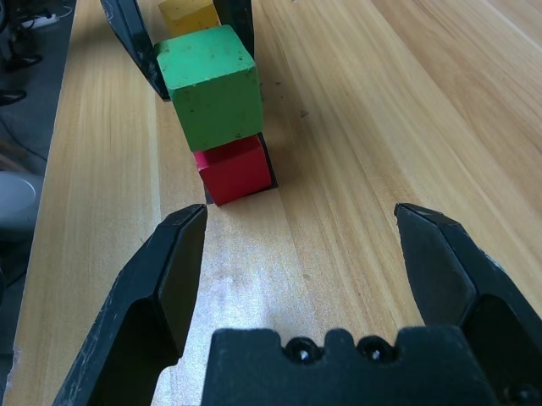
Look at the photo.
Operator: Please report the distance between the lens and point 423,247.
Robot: The depth of point 423,247 is 101 mm.
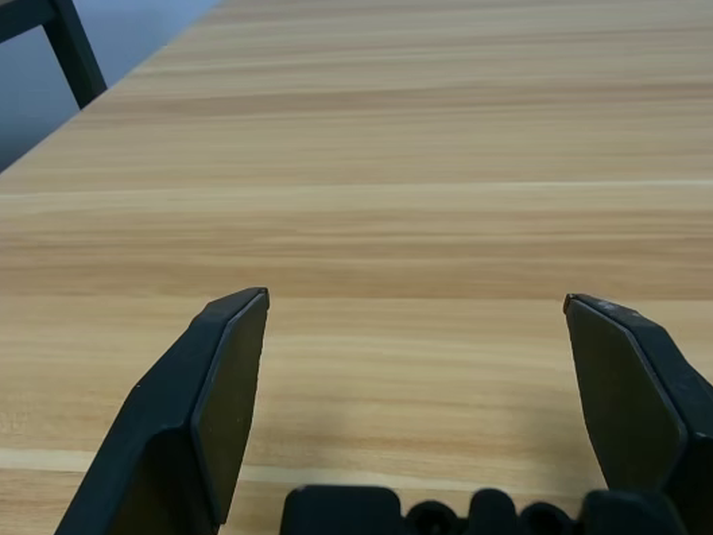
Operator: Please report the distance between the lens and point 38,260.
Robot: The depth of point 38,260 is 259 mm.
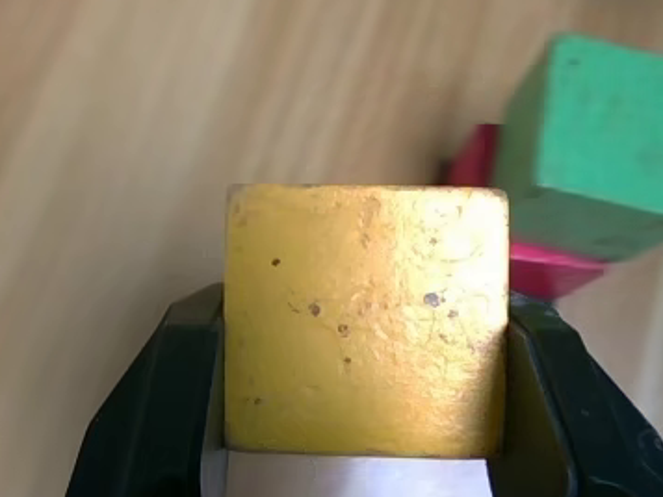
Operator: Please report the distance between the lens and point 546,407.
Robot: The depth of point 546,407 is 88 mm.
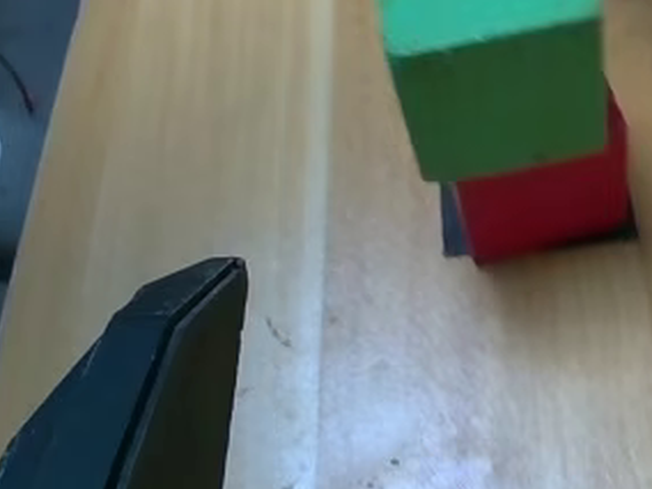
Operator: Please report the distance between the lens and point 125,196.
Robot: The depth of point 125,196 is 268 mm.
